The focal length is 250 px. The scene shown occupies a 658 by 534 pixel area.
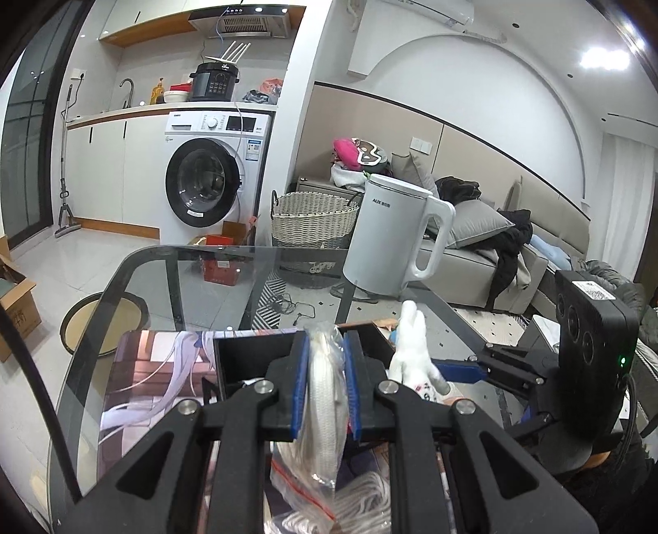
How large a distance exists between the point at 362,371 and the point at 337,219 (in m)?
1.113

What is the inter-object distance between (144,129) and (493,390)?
6.241 ft

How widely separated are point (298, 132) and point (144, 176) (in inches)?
39.64

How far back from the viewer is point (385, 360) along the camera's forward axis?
10.21 inches

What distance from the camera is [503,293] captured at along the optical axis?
1406 mm

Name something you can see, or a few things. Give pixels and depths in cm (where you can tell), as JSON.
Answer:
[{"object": "rabbit", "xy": [411, 349], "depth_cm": 17.8}, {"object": "black box", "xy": [255, 357], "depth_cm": 23.8}, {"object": "glass table", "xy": [165, 288]}, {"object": "white electric kettle", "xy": [391, 234], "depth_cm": 46.2}, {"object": "wicker basket", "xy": [313, 218], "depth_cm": 108.9}]

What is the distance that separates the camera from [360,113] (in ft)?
5.120

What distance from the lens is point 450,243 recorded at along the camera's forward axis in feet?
4.268

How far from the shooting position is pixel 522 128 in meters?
1.569

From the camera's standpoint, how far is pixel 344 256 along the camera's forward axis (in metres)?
0.652

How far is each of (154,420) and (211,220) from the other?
3.941ft

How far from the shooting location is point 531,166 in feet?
5.669

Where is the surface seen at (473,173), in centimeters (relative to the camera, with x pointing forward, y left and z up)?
(175.9, -123.1, 84.5)

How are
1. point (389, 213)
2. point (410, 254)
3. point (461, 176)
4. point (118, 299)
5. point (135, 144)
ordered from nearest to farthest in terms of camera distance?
point (118, 299) < point (389, 213) < point (410, 254) < point (135, 144) < point (461, 176)

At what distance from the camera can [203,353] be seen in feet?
0.902

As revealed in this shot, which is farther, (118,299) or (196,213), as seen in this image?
(196,213)

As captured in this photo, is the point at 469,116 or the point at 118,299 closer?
the point at 118,299

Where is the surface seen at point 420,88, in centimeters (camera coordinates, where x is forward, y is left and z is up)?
(147.3, -71.4, 143.3)
